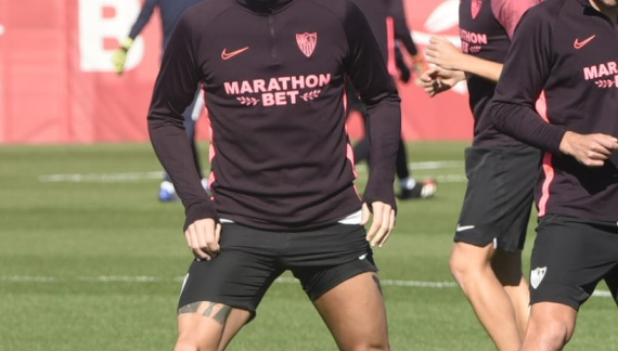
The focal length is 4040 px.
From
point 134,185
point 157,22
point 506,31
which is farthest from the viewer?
point 157,22

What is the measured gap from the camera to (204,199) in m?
12.5

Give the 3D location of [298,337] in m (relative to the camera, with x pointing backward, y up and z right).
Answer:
(-23.48, -0.94, -0.06)

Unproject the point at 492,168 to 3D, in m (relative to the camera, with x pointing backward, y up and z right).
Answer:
(-17.99, 0.03, 0.82)

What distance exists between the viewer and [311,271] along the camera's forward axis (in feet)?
41.5

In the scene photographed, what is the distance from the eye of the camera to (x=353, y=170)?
1292cm

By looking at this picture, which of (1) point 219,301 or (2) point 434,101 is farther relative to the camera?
(2) point 434,101

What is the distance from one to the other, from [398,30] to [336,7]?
87.5 feet

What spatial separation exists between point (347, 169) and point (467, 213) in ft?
17.7

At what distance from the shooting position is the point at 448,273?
2943cm

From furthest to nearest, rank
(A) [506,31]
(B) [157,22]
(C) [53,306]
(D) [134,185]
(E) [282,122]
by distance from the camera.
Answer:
(B) [157,22] → (D) [134,185] → (C) [53,306] → (A) [506,31] → (E) [282,122]

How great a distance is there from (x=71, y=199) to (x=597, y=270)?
2840cm

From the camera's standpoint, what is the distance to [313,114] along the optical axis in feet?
41.2

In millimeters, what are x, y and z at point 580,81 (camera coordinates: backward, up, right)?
(-13871, 321, 931)

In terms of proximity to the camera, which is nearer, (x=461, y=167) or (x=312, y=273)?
(x=312, y=273)

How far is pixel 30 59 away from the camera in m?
58.4

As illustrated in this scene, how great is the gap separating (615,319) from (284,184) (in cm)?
1250

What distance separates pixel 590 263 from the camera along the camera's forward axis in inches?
544

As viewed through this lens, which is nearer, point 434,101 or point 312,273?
point 312,273

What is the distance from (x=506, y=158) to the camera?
17917mm

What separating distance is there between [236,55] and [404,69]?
29.4 metres

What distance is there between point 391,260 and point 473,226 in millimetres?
13256

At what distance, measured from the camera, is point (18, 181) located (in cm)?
4690
